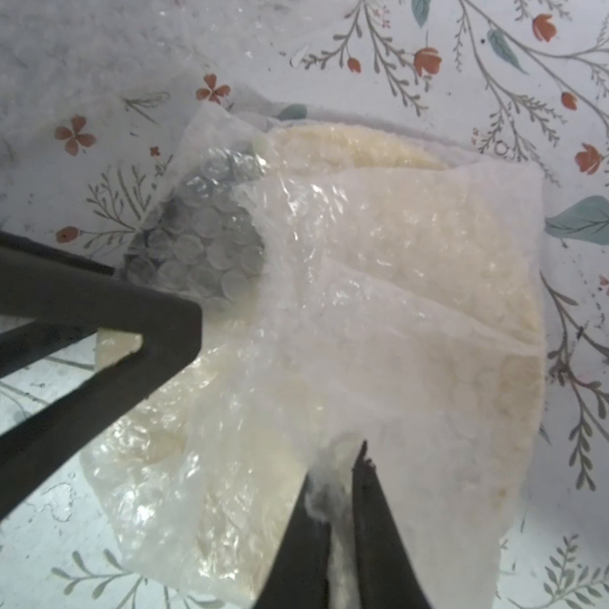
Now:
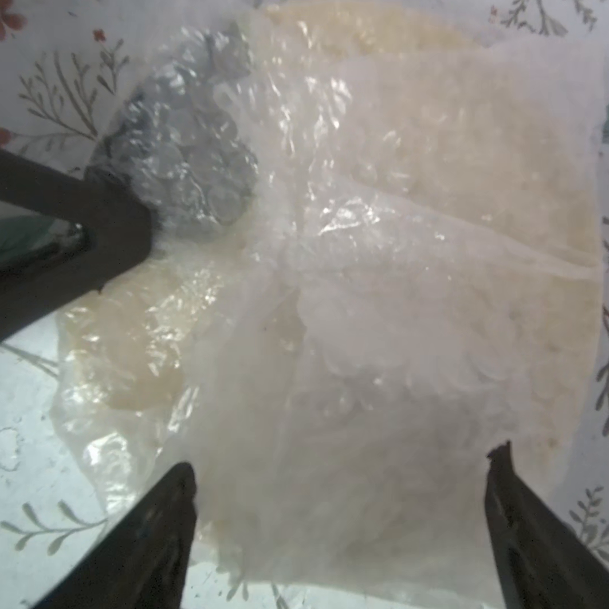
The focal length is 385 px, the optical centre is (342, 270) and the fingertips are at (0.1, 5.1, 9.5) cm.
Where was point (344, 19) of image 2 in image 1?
[338, 140]
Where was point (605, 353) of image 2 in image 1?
[576, 416]
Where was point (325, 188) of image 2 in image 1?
[323, 272]
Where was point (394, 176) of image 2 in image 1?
[380, 264]
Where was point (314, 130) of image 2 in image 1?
[315, 225]
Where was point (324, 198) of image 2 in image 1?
[322, 280]
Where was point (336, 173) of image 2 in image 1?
[333, 260]
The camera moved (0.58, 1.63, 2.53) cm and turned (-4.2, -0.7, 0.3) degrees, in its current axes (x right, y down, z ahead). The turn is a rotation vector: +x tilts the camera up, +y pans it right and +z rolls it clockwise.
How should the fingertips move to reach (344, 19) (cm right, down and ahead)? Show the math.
Same point in image 1: (338, 140)
Lens distortion: small
Corrected for the turn = (338, 140) rotated by (4.2, 0.7, -0.3) degrees = (342, 108)
Shift in y = 108 - 19 = 89 px
Pixels from centre = 108 - 270 = -162 px
Depth = (focal length * move down - pixels from centre * move ahead) / shift = (385 * 1.63 - (-162) * 2.53) / 89 = (627.55 - (-409.86)) / 89 = 1037.41 / 89 = 11.7 cm
Right of the camera: about 0.1 cm
Down from the camera: about -7.1 cm
From the fingertips = (right, down, depth) - fingertips = (0.1, -7.1, 11.7) - (0.1, 5.1, 9.5) = (0.0, -12.2, 2.2) cm
Between the fingers? no
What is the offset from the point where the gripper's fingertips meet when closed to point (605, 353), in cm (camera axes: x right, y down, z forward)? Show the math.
Same point in image 1: (576, 416)
Lens distortion: small, but non-square pixels can throw off triangulation
Depth by eye: about 13.3 cm
Right of the camera: about 9.1 cm
Down from the camera: about 2.7 cm
From the fingertips = (right, down, depth) - fingertips = (9.1, 2.7, 13.3) - (0.1, 5.1, 9.5) = (9.0, -2.4, 3.8) cm
Between the fingers? no
